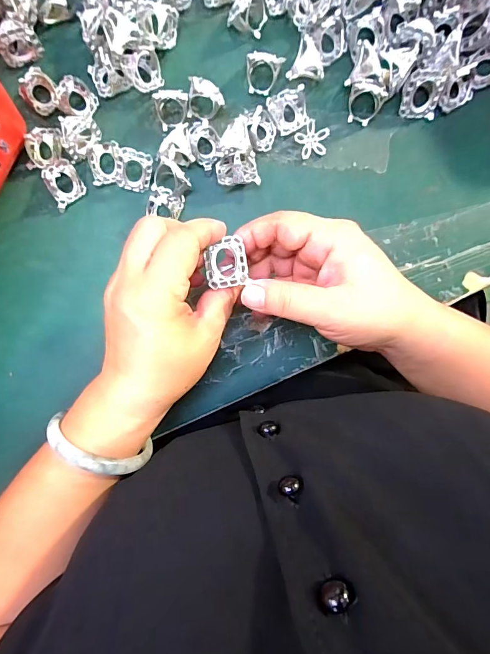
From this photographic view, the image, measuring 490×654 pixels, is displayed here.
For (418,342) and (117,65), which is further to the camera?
(117,65)

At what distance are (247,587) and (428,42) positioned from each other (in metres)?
0.357

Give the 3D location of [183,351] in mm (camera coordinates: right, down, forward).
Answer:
(-35, 15, 210)

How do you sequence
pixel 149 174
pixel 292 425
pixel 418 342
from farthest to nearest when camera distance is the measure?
pixel 149 174 → pixel 418 342 → pixel 292 425

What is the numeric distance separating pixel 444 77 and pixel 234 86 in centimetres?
14.9

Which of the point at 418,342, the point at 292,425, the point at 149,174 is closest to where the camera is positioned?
the point at 292,425

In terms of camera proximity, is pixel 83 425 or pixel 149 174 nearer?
pixel 83 425

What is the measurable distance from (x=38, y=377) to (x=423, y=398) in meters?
0.287

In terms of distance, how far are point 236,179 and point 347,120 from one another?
97 millimetres

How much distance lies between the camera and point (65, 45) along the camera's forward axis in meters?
0.308

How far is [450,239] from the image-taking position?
306 millimetres

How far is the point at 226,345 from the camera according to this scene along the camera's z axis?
0.298 meters

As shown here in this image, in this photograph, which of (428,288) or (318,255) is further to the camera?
(428,288)

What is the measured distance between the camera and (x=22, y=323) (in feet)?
0.979

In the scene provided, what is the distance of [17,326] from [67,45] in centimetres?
22.7

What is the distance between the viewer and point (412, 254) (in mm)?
306

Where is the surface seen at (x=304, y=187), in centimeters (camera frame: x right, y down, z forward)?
(4.5, -10.7, 30.5)

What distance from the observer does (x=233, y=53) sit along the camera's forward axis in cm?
30.8

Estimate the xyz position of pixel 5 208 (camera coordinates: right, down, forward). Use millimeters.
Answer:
(-195, -94, 301)

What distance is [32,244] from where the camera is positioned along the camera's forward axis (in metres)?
0.300

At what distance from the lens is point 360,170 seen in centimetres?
30.7

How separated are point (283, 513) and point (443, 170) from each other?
0.282m

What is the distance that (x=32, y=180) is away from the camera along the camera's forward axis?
303mm
